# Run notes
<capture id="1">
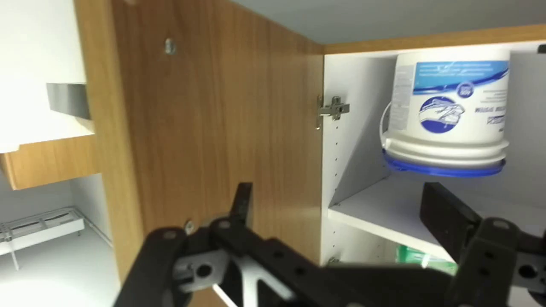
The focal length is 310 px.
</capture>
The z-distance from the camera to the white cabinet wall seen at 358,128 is 629mm.
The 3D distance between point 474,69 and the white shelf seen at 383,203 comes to 305mm.
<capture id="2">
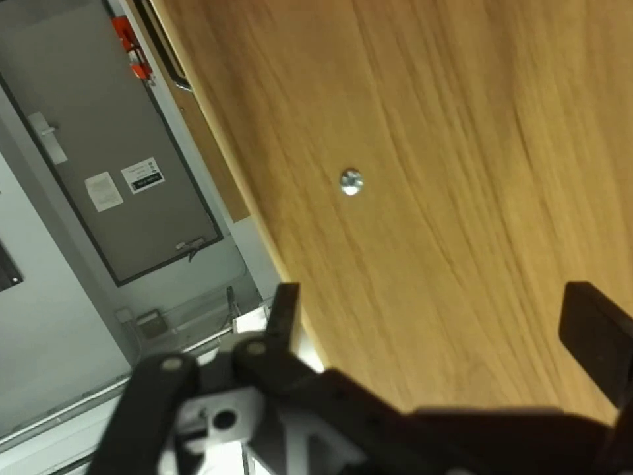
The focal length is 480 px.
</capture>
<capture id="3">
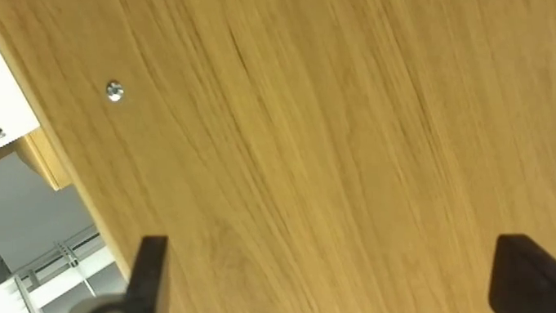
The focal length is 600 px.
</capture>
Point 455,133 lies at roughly 400mm from the camera.
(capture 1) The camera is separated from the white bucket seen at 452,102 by 460mm.
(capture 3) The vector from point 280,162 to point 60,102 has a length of 123mm.
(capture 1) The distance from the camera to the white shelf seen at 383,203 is 647mm.
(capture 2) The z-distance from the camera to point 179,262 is 3262mm.
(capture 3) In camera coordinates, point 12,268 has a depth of 3033mm.
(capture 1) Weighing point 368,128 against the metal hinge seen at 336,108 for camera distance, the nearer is the metal hinge seen at 336,108.
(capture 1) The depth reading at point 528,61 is 561mm.
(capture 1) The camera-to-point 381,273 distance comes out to 93mm.
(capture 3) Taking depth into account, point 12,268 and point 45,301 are 477mm apart.
